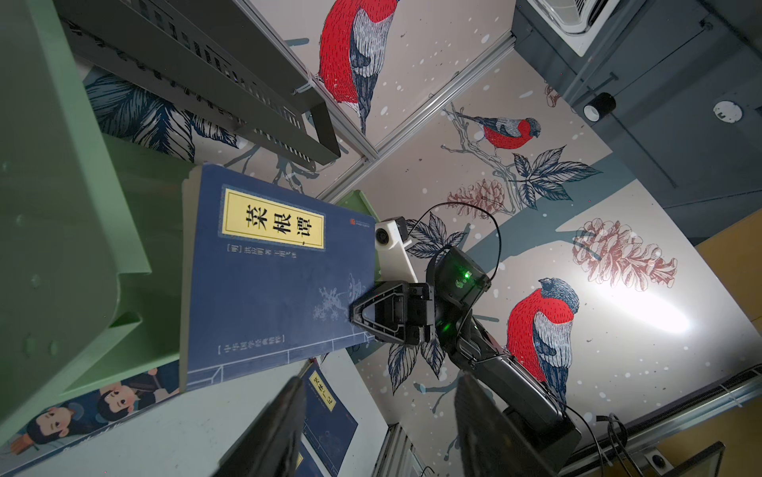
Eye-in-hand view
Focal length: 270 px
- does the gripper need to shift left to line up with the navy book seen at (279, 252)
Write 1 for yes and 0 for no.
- 1
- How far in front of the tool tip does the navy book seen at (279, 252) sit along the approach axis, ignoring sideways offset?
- about 12.1 centimetres
